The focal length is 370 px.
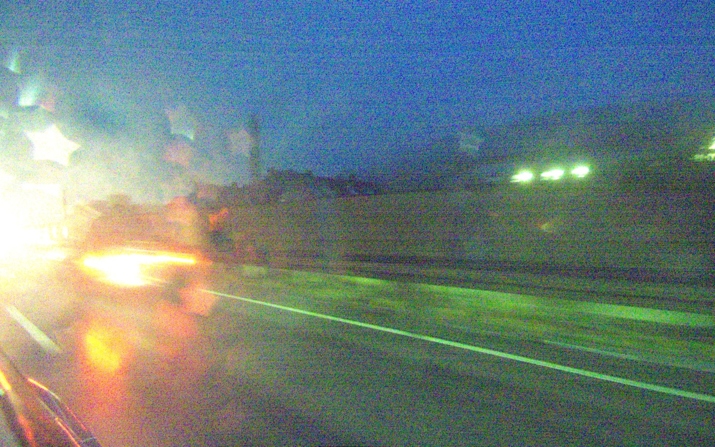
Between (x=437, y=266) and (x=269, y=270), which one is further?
(x=269, y=270)

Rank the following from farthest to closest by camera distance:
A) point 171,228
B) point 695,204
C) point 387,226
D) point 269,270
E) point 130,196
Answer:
1. point 130,196
2. point 269,270
3. point 387,226
4. point 171,228
5. point 695,204

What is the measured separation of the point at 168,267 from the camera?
6.66m

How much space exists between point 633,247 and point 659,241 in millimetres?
306

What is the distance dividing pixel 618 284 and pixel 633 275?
1030mm

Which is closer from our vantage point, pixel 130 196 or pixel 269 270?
pixel 269 270

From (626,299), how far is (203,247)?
264 inches

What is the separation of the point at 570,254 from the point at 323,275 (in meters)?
5.47

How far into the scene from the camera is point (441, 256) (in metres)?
7.16

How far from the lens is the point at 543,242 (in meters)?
5.98

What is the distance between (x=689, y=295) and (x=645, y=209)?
1.45 metres

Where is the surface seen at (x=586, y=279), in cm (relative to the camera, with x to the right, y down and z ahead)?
(294, 69, 467)

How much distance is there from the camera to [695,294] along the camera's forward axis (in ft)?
13.4

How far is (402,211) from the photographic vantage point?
7.78 meters

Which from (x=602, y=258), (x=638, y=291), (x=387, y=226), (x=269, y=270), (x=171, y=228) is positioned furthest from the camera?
(x=269, y=270)

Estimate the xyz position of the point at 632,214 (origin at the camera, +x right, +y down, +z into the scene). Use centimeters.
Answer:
(393, -11, 521)

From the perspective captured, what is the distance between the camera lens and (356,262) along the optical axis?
27.9 feet

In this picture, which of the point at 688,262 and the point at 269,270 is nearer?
the point at 688,262

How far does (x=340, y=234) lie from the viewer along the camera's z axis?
29.4 feet

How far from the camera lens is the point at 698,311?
4.18 m

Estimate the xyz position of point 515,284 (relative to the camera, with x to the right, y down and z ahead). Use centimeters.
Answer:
(236, 87, 535)

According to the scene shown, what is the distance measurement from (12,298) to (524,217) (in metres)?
10.6

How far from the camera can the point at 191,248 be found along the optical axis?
22.7ft
